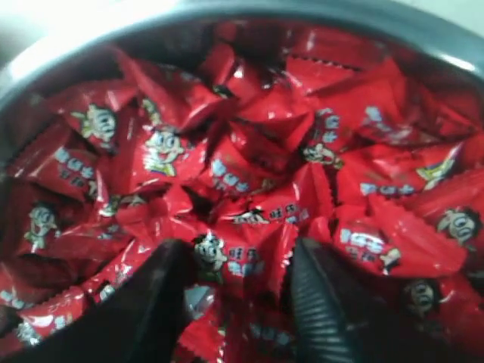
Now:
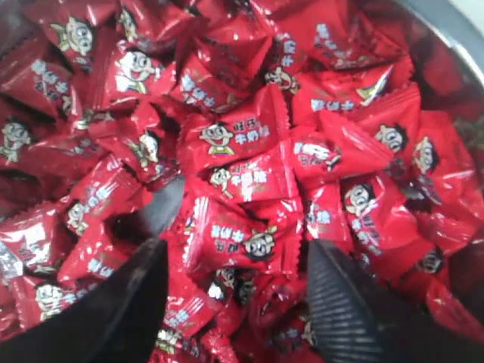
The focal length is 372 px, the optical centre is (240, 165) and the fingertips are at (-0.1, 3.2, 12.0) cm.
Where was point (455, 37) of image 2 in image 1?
out of view
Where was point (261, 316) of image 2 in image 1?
out of view
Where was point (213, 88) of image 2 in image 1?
[247, 174]
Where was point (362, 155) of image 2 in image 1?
[426, 257]
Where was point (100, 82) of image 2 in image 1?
[126, 166]
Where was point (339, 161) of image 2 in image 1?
[398, 264]
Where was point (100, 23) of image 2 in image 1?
[123, 108]
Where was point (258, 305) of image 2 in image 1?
out of view
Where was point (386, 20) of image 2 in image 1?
[455, 91]
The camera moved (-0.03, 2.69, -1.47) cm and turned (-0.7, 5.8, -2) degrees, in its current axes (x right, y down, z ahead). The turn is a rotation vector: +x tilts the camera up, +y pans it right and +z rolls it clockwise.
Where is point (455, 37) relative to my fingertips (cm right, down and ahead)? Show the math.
Same point in image 1: out of view, so can't triangulate
Depth ~ 10.4 cm
Right of the camera = (x - centre x) * depth / focal length = (455 - 240) * 10.4 / 372 = 6.0 cm
Down from the camera = (y - centre y) * depth / focal length = (37 - 165) * 10.4 / 372 = -3.6 cm
From the fingertips = (right, down, depth) - fingertips = (6.0, -3.6, 10.4) - (-0.1, 3.2, 12.0) = (6.1, -6.8, -1.6) cm
Between the fingers? no
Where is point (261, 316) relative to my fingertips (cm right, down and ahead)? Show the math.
Same point in image 1: out of view, so can't triangulate
Depth ~ 13.1 cm
Right of the camera = (x - centre x) * depth / focal length = (261 - 240) * 13.1 / 372 = 0.7 cm
Down from the camera = (y - centre y) * depth / focal length = (316 - 165) * 13.1 / 372 = 5.3 cm
From the fingertips = (right, down, depth) - fingertips = (0.7, 5.3, 13.1) - (-0.1, 3.2, 12.0) = (0.8, 2.1, 1.1) cm
Between the fingers? no
